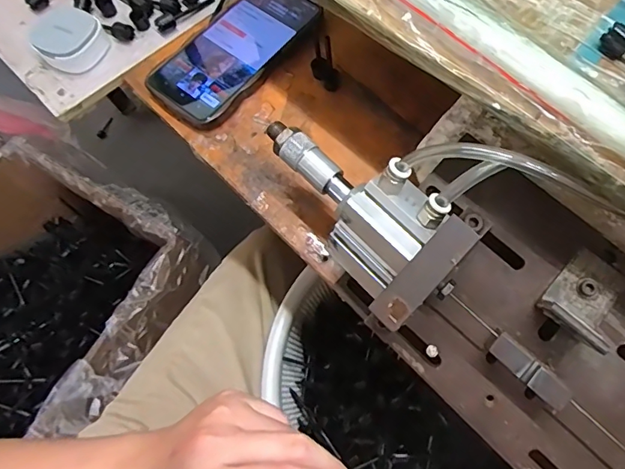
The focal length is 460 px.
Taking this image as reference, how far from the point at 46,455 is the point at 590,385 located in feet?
1.099

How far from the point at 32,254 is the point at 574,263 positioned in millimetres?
859

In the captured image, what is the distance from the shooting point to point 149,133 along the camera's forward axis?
131.5 centimetres

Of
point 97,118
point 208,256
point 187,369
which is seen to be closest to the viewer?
point 187,369

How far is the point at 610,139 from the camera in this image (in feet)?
0.694

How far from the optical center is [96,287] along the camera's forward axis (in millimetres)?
824

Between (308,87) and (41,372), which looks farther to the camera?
(41,372)

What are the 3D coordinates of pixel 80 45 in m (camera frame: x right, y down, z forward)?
(-0.201, -0.167, 0.413)

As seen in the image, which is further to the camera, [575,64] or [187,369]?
[187,369]

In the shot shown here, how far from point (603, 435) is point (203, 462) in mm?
231

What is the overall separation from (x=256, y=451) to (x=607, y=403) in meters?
0.208

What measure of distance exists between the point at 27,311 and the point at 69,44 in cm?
49.0

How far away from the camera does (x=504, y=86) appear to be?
236mm

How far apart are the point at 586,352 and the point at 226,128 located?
31.9 centimetres

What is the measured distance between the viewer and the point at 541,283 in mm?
297

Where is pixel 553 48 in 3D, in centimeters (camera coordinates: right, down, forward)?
(13.8, -10.6, 24.1)

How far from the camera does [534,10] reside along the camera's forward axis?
0.839 feet

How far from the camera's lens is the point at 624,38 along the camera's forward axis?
0.227 metres

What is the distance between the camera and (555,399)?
26.2 cm

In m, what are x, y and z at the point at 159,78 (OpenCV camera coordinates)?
(-0.133, -0.139, 0.412)

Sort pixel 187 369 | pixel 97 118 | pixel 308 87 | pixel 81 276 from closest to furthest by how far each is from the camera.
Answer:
1. pixel 308 87
2. pixel 187 369
3. pixel 81 276
4. pixel 97 118

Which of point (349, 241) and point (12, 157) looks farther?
point (12, 157)

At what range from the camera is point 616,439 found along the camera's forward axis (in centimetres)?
27.7
